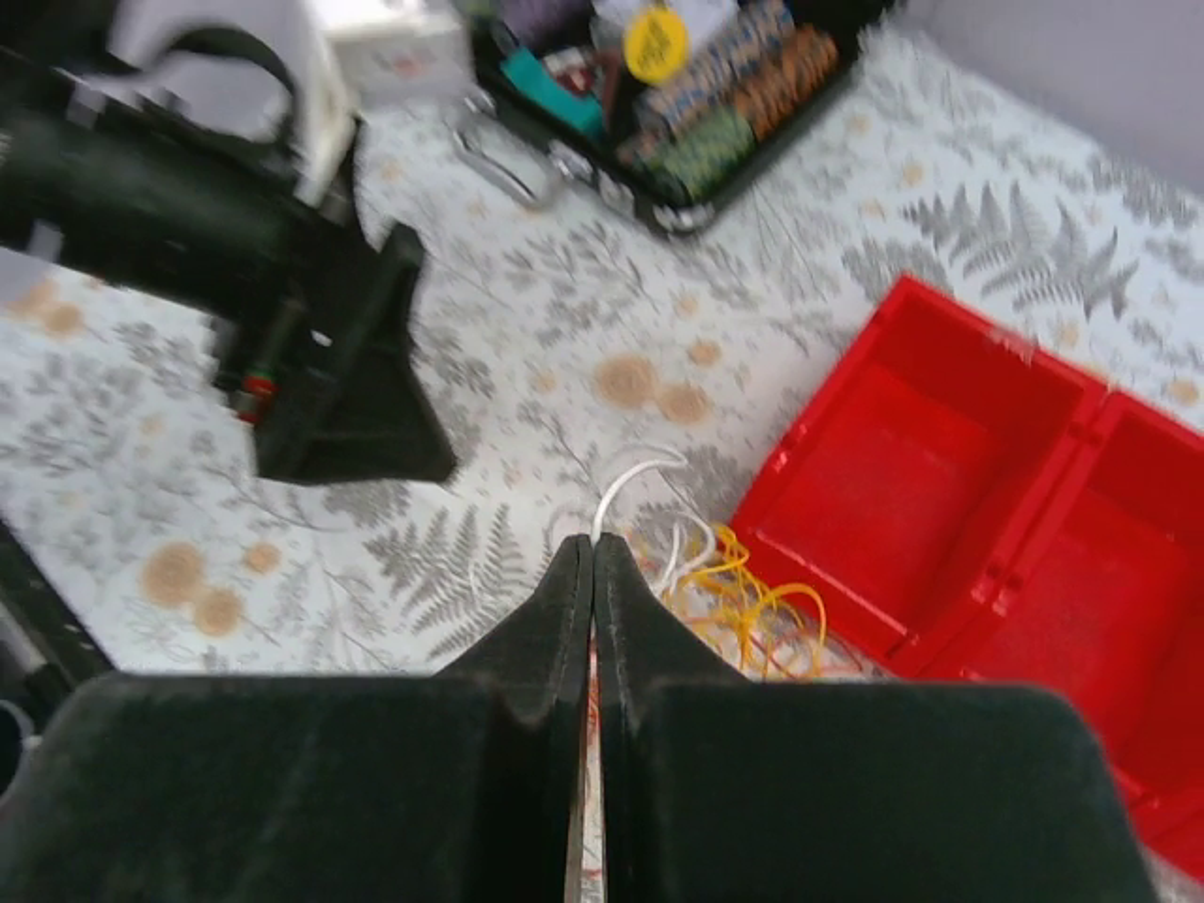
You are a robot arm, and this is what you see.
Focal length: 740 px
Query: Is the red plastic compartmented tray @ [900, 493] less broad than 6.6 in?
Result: Yes.
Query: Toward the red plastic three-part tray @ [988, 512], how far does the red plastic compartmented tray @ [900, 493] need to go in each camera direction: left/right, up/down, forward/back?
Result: Right by 1.3 in, down by 0.3 in, back by 1.6 in.
